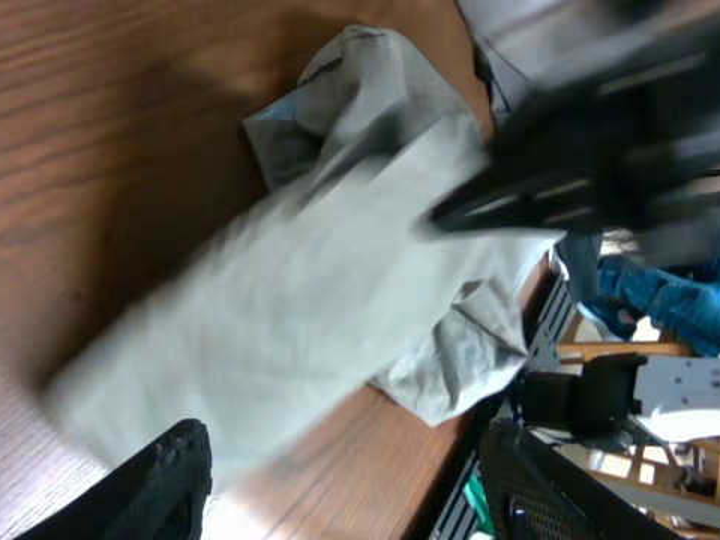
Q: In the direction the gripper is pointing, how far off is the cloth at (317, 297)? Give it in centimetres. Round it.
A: About 14cm
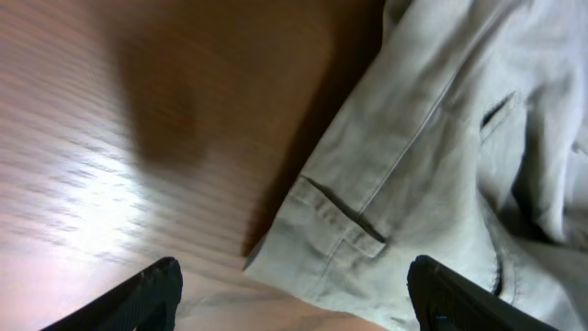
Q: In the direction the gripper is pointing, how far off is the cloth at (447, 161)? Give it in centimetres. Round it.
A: About 10cm
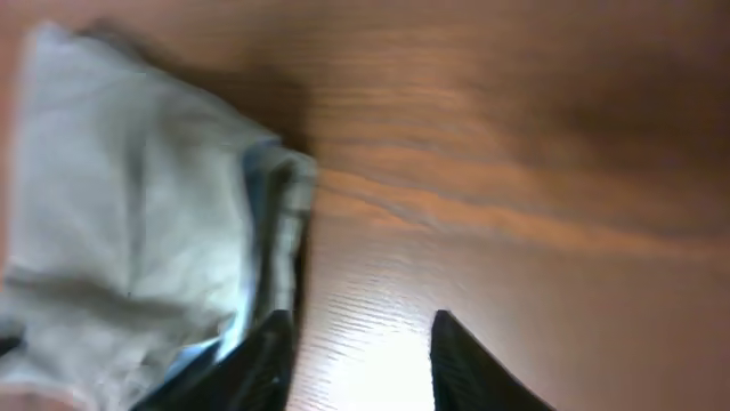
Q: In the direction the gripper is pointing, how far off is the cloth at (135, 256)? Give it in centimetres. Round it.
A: About 16cm
